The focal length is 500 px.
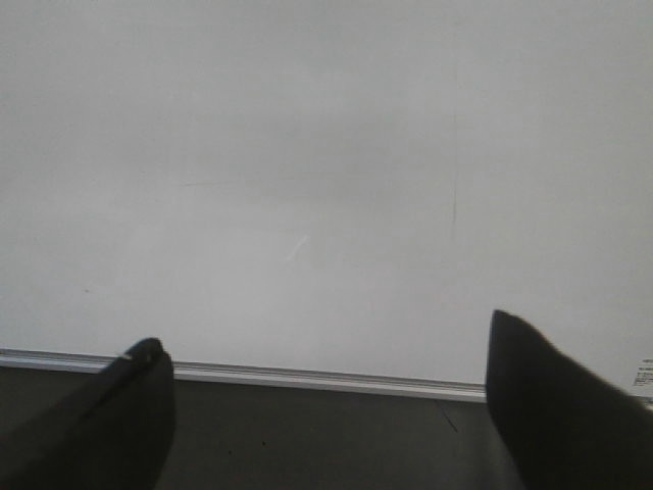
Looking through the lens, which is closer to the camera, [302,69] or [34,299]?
[302,69]

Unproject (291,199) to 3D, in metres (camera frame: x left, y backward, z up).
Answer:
(0.021, -0.336, 0.023)

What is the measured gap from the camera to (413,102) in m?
0.30

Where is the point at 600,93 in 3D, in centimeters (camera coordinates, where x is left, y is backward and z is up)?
(-15.9, -29.2, 8.0)

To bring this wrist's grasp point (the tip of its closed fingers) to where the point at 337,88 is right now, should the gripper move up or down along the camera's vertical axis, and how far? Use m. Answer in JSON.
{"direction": "up", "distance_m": 0.119}

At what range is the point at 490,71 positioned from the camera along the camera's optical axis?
29.1cm

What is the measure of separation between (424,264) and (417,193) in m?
0.05

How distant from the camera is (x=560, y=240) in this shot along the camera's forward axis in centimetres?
33.5

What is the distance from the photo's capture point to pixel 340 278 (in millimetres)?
360

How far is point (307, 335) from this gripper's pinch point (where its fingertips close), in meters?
0.27

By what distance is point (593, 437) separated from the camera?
7.5 cm

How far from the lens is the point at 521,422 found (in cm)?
9.9

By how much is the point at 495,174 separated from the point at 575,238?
0.238 feet

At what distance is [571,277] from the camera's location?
34.6 centimetres

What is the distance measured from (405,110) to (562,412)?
0.800 ft

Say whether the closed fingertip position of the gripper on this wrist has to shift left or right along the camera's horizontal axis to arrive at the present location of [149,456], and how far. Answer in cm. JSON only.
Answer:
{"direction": "left", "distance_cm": 3.8}

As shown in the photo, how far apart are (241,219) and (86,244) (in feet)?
0.38

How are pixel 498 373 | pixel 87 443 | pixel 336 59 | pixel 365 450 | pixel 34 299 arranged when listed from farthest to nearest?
pixel 365 450, pixel 34 299, pixel 336 59, pixel 498 373, pixel 87 443

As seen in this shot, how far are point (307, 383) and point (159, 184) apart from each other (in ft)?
0.63

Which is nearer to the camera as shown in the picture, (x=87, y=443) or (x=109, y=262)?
(x=87, y=443)

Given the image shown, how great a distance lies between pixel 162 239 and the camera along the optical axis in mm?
357

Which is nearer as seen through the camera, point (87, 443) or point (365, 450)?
point (87, 443)

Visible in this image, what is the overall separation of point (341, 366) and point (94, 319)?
19.6 centimetres

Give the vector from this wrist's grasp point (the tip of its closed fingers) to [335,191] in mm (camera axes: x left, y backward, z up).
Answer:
(-5, -214, 60)

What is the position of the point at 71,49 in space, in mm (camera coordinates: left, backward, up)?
(150, -302, 109)

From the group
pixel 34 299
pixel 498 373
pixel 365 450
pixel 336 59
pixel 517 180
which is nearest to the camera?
pixel 498 373

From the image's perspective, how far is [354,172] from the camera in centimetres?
32.4
